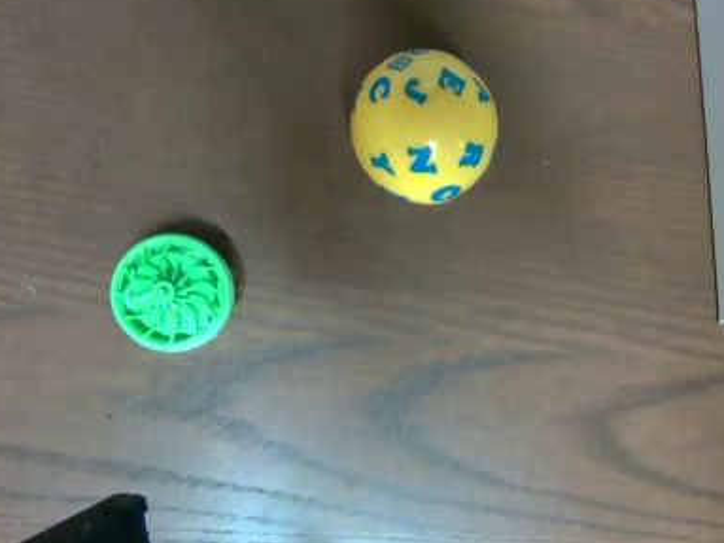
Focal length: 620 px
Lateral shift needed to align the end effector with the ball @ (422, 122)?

left 0.4cm

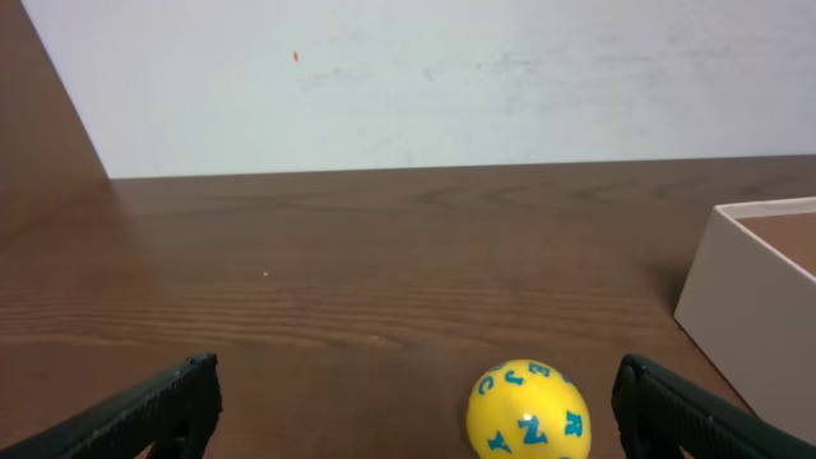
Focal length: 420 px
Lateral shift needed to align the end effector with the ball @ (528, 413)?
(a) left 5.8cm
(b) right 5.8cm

b

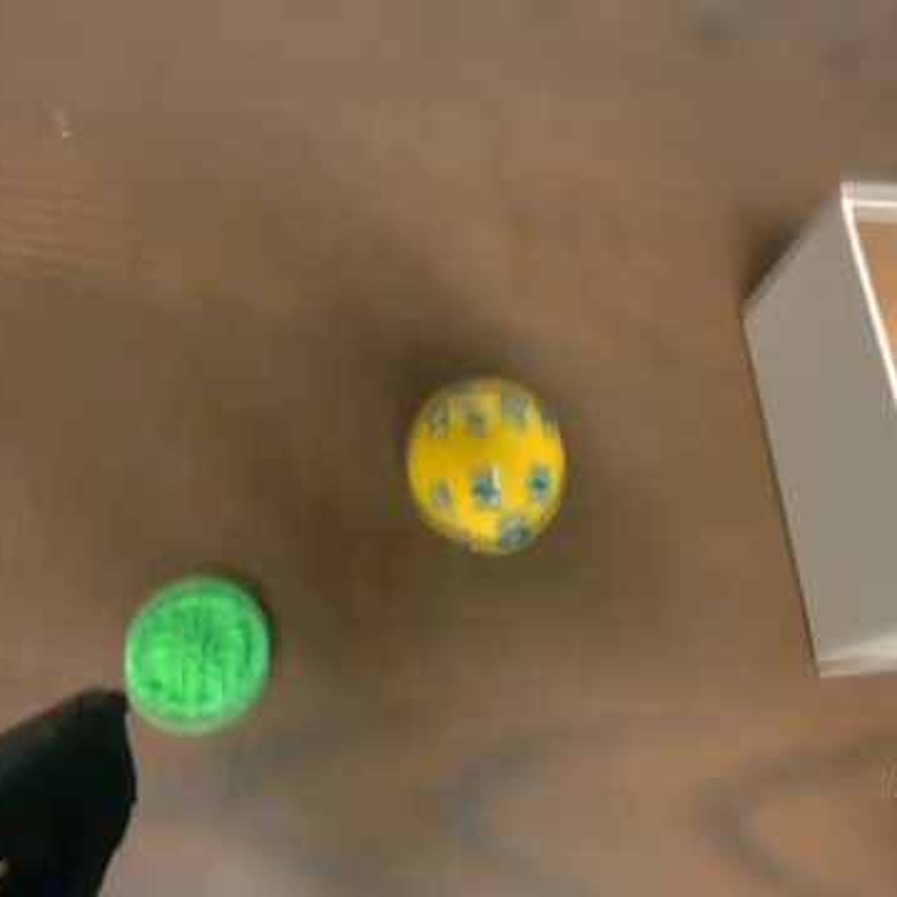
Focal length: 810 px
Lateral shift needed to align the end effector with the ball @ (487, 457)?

left 0.7cm

